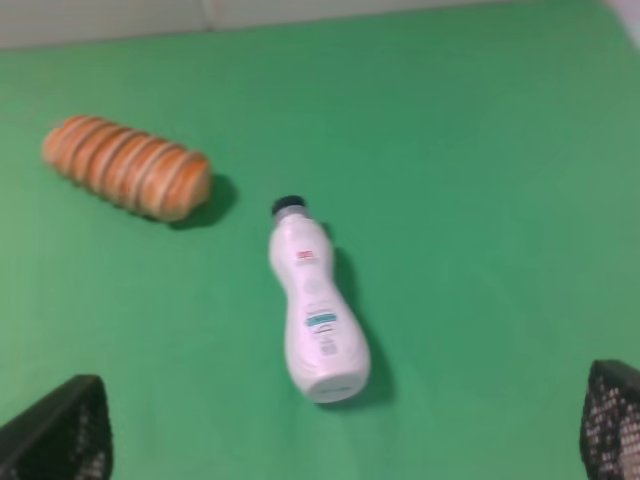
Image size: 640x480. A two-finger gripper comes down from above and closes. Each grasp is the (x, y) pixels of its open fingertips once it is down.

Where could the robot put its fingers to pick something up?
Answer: [[267, 305], [353, 290]]

